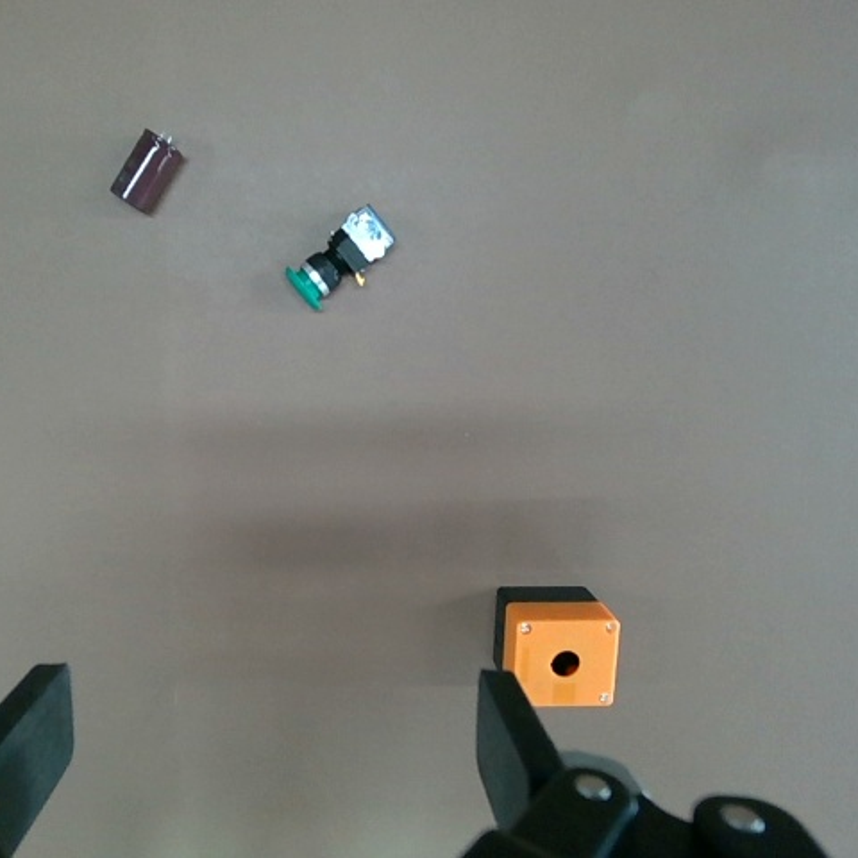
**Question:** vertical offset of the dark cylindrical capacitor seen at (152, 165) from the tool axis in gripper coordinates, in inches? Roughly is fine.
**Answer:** 8 in up

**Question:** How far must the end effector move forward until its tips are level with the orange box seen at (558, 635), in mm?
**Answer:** 336 mm

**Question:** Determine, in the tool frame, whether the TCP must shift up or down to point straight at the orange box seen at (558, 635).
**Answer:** down

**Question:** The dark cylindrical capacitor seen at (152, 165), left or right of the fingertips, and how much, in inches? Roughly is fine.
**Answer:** 4 in left

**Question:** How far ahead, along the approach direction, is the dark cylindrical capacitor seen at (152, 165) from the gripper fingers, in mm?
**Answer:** 352 mm

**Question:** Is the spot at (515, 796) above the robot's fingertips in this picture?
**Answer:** no

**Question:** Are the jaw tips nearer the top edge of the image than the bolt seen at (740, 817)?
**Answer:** yes

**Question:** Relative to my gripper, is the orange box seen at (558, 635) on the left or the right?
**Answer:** right

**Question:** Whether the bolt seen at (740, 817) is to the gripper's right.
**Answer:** yes

